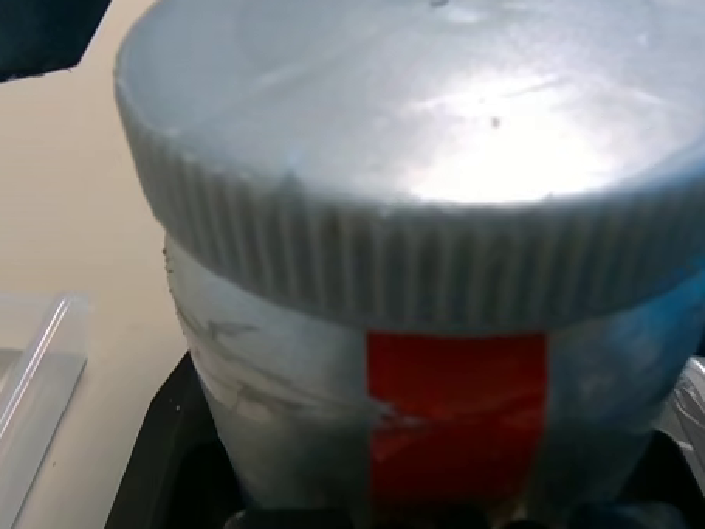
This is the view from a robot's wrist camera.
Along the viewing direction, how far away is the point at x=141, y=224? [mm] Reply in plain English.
Looking through the camera, the point at x=141, y=224 is about 337 mm away.
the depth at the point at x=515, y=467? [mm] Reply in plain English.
The z-distance from the camera to the point at x=515, y=467 is 62 mm.
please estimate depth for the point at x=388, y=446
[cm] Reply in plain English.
The distance from the camera to the point at x=388, y=446 is 6.0 cm.
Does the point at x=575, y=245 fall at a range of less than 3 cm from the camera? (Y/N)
N
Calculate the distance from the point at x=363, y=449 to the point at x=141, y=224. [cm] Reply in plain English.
The distance of the point at x=363, y=449 from the point at x=141, y=224 is about 30.1 cm.
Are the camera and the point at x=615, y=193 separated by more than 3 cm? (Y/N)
Y
